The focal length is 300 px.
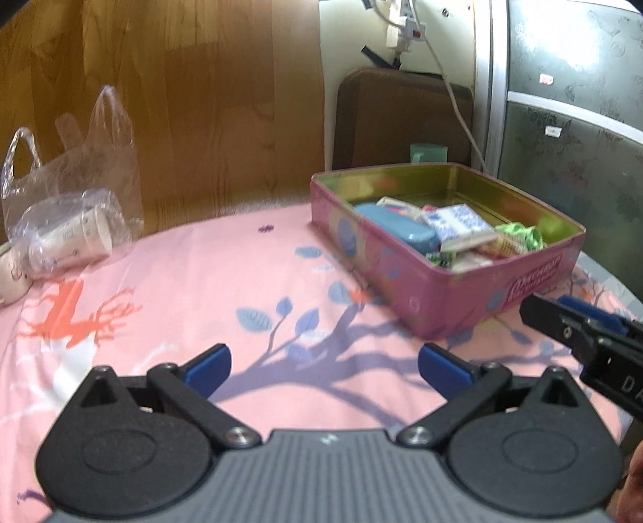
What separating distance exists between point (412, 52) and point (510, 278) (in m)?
0.516

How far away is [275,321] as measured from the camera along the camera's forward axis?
269 mm

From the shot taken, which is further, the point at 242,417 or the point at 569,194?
the point at 569,194

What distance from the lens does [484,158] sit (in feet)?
2.047

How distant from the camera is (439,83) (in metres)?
0.509

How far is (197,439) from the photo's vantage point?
0.187 ft

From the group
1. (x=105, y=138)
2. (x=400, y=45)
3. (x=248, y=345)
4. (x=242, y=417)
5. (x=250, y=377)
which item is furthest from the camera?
(x=400, y=45)

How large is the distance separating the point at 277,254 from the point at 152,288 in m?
0.162

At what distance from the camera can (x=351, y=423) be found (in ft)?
0.596

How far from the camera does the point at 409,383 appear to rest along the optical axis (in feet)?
0.683

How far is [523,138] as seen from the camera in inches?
20.00

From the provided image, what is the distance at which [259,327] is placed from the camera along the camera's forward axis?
0.857 ft

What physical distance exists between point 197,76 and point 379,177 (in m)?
0.349

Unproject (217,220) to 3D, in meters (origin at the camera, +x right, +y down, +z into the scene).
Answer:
(-0.184, -0.092, 0.464)

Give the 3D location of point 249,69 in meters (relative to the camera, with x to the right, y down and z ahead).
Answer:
(-0.127, -0.332, 0.387)

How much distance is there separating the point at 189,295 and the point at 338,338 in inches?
6.75
